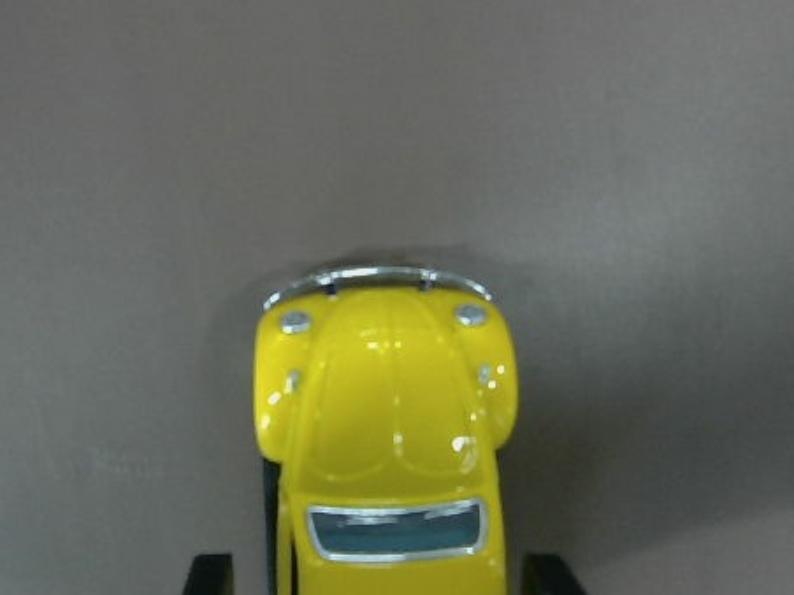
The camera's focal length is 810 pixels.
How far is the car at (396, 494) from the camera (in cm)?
15.6
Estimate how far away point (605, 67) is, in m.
0.16
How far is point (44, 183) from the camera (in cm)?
16.0
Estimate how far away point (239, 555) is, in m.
0.17
